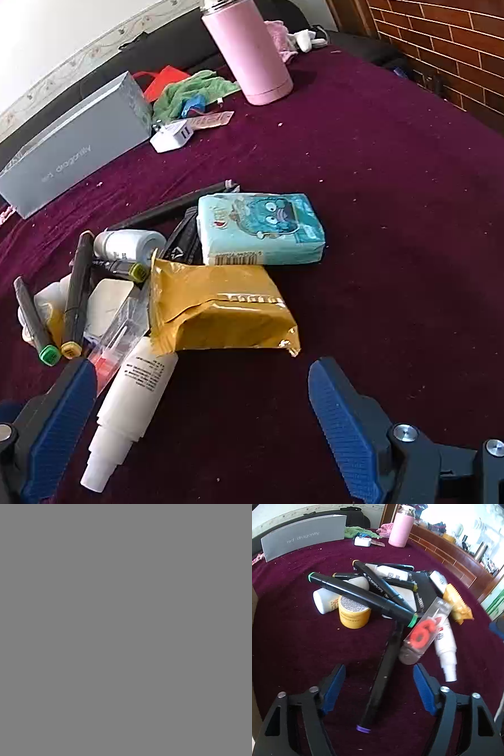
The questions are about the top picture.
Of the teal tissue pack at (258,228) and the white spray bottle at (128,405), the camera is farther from the teal tissue pack.
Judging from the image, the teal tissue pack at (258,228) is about 78 millimeters long.
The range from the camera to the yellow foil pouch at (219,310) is 162 millimeters.
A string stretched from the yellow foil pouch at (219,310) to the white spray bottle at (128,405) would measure 73 millimeters.
